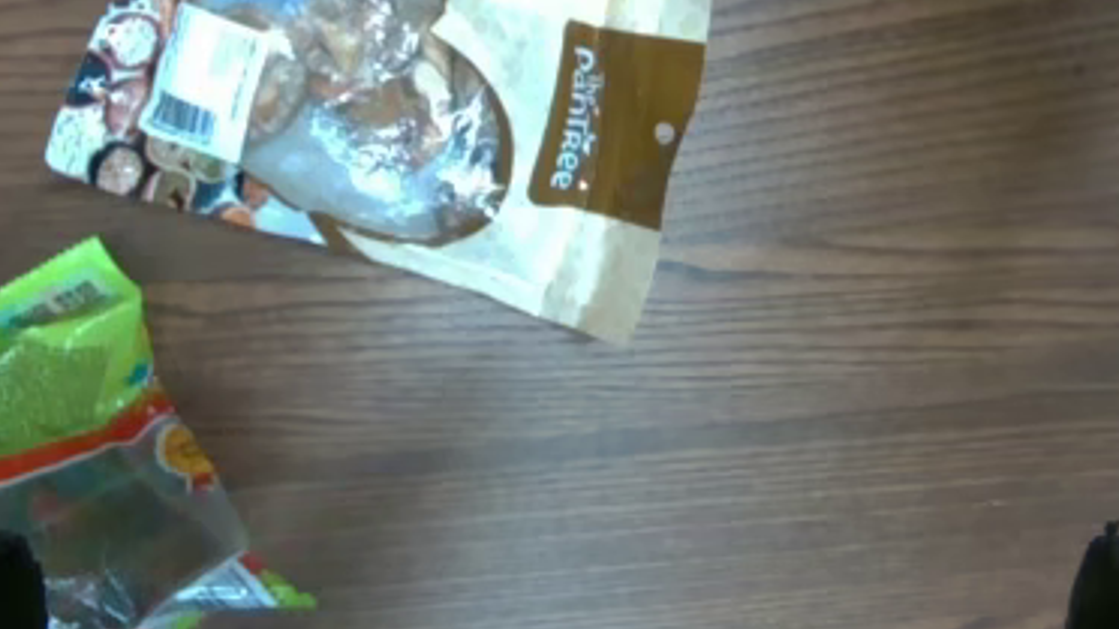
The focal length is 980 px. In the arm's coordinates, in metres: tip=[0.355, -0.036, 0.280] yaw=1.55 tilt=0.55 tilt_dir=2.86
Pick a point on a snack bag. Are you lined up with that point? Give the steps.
Snack bag: pixel (401, 106)
Where the gripper would land: (423, 385)
Offset right in the image ~ -0.011 m
Offset up in the image ~ 0.102 m
Image right, in the arm's axes = (cos(yaw), sin(yaw)) = (cos(1.55), sin(1.55)) = (0.021, 1.000)
Image up, in the arm's axes = (-sin(yaw), cos(yaw)) = (-1.000, 0.021)
Move = offset right * image right + offset up * image up = -0.011 * (0.021, 1.000) + 0.102 * (-1.000, 0.021) = (-0.102, -0.009) m
New position = tip + move = (0.355, -0.036) + (-0.102, -0.009) = (0.253, -0.045) m
Length of the move = sqrt((-0.102)**2 + (-0.009)**2) = 0.102 m
Lined up (within 0.02 m)? 0.102 >= 0.02, so no
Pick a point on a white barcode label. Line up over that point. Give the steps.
White barcode label: pixel (194, 118)
Where the gripper would land: (423, 385)
Offset right in the image ~ -0.084 m
Offset up in the image ~ 0.095 m
Image right, in the arm's axes = (cos(yaw), sin(yaw)) = (cos(1.55), sin(1.55)) = (0.021, 1.000)
Image up, in the arm's axes = (-sin(yaw), cos(yaw)) = (-1.000, 0.021)
Move = offset right * image right + offset up * image up = -0.084 * (0.021, 1.000) + 0.095 * (-1.000, 0.021) = (-0.097, -0.082) m
New position = tip + move = (0.355, -0.036) + (-0.097, -0.082) = (0.258, -0.118) m
Length of the move = sqrt((-0.097)**2 + (-0.082)**2) = 0.127 m
Lined up before the move (within 0.02 m)? 0.127 >= 0.02, so no
